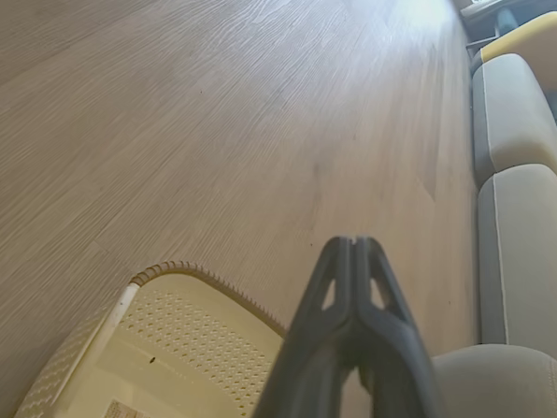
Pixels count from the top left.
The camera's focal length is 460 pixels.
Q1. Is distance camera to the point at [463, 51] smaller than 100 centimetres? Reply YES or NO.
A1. NO.

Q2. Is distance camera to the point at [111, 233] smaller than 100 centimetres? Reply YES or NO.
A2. YES.

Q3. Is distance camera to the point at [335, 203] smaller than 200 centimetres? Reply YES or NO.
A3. YES.

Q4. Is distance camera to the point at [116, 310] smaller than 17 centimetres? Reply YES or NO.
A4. NO.

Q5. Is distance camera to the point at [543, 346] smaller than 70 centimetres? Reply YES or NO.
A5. NO.

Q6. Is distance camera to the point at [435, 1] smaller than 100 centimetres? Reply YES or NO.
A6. NO.

